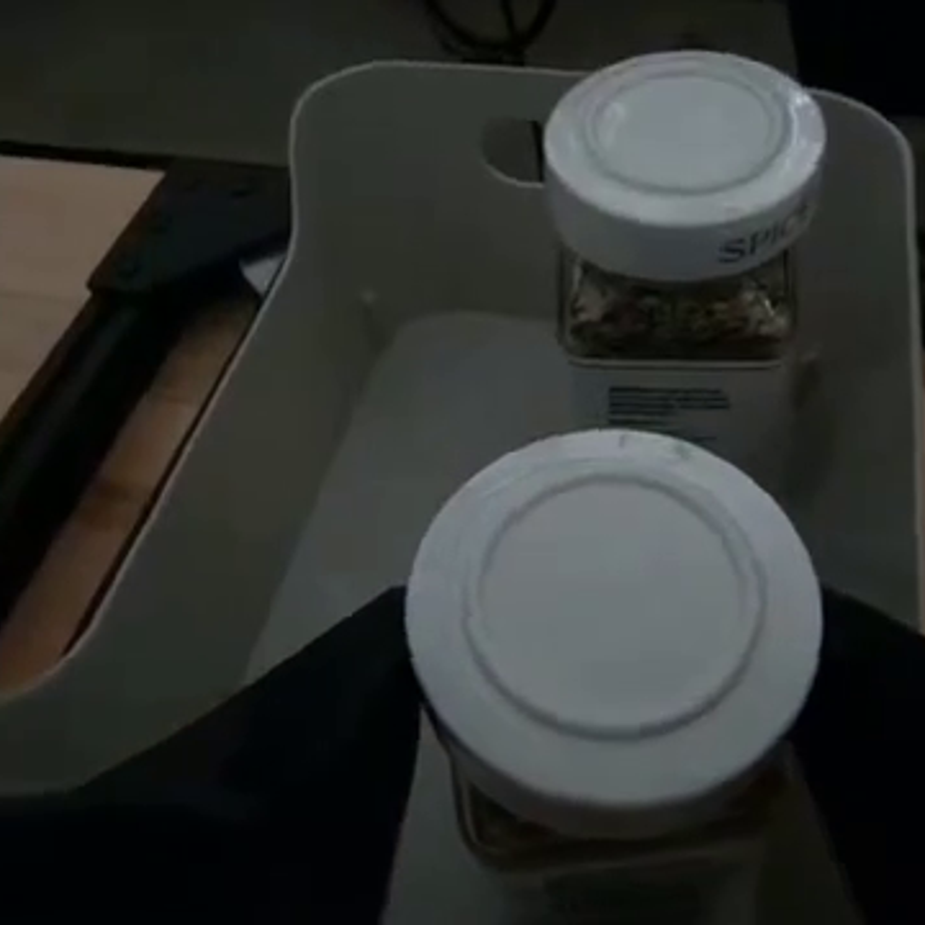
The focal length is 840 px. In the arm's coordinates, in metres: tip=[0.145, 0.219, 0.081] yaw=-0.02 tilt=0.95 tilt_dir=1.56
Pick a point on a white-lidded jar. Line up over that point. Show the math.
White-lidded jar: pixel (684, 132)
Spot straight below the gripper: (599, 614)
Offset right in the image ~ 0.017 m
Offset up in the image ~ 0.080 m
Image right, in the arm's axes = (cos(yaw), sin(yaw)) = (cos(-0.02), sin(-0.02)) = (1.000, -0.020)
Image up, in the arm's axes = (-sin(yaw), cos(yaw)) = (0.020, 1.000)
Move = offset right * image right + offset up * image up = 0.017 * (1.000, -0.020) + 0.080 * (0.020, 1.000) = (0.019, 0.080) m
Goal = tip + move = (0.145, 0.219) + (0.019, 0.080) = (0.164, 0.299) m
Distance to move = sqrt(0.019**2 + 0.080**2) = 0.082 m
Lined up before the move (within 0.02 m)? 0.082 >= 0.02, so no
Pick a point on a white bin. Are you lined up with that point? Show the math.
White bin: pixel (399, 368)
Spot straight below the gripper: (599, 614)
Offset right in the image ~ -0.050 m
Offset up in the image ~ 0.128 m
Image right, in the arm's axes = (cos(yaw), sin(yaw)) = (cos(-0.02), sin(-0.02)) = (1.000, -0.020)
Image up, in the arm's axes = (-sin(yaw), cos(yaw)) = (0.020, 1.000)
Move = offset right * image right + offset up * image up = -0.050 * (1.000, -0.020) + 0.128 * (0.020, 1.000) = (-0.047, 0.129) m
Goal = tip + move = (0.145, 0.219) + (-0.047, 0.129) = (0.098, 0.348) m
Distance to move = sqrt((-0.047)**2 + 0.129**2) = 0.137 m
Lined up (within 0.02 m)? 0.137 >= 0.02, so no
